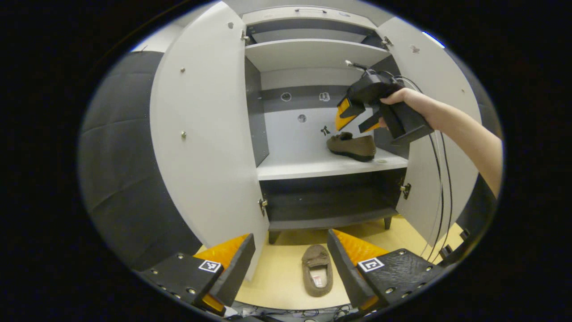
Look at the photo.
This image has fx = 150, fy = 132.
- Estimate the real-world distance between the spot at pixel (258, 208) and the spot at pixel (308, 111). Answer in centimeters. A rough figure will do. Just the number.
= 44
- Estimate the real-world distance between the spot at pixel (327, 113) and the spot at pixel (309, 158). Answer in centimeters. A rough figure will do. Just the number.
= 23
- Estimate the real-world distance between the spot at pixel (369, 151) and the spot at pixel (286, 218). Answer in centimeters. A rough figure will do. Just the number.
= 35
